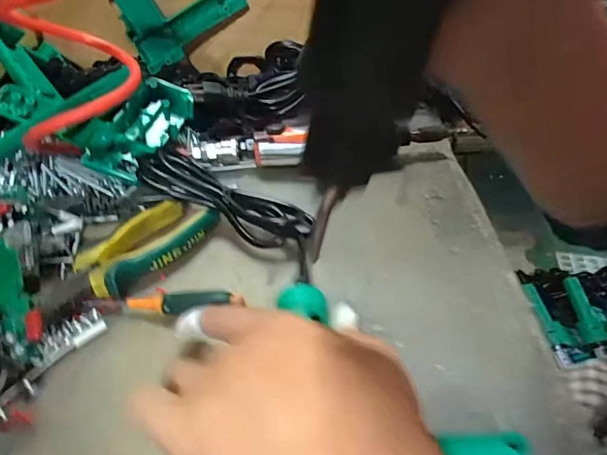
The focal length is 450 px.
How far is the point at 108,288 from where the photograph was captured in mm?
305

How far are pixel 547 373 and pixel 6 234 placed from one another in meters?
0.374

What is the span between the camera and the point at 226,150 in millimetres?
441

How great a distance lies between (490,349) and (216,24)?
0.507m

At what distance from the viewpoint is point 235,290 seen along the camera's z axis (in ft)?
1.054

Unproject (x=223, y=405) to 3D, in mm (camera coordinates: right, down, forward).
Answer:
(-29, 65, 164)

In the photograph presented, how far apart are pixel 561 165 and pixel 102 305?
0.291m

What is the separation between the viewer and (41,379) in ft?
0.865

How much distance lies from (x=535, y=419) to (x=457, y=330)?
6.4 centimetres

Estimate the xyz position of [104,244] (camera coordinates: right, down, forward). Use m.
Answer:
(-0.146, 0.012, 0.328)

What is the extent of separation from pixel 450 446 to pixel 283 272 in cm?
17.5

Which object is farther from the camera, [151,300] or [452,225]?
[452,225]

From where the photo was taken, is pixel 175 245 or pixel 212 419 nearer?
pixel 212 419

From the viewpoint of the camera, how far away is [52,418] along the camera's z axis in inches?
9.68

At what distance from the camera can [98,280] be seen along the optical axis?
30.6cm

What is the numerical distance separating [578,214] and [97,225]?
1.172ft

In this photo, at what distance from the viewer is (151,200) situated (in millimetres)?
370

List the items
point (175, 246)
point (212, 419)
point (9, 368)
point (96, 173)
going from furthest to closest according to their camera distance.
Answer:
point (96, 173) → point (175, 246) → point (9, 368) → point (212, 419)

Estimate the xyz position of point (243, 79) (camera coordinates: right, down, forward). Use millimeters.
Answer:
(-81, -200, 606)

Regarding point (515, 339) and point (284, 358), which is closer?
point (284, 358)

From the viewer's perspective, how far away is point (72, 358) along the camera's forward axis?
275 millimetres

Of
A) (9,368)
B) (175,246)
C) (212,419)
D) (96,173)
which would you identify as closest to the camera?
(212,419)

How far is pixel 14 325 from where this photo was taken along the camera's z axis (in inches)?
10.42
